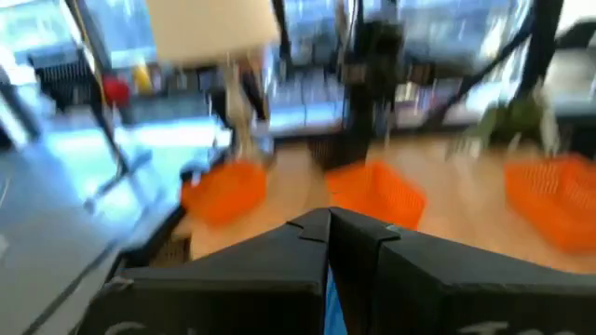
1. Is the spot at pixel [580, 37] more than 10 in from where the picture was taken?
Yep
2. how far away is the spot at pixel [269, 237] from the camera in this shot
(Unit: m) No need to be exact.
0.07 m
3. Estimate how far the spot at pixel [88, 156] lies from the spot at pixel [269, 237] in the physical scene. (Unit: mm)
3884 mm
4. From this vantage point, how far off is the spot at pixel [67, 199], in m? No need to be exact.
2.50 m
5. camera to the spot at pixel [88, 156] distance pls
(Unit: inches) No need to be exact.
126 in
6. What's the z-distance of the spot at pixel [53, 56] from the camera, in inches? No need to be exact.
83 in
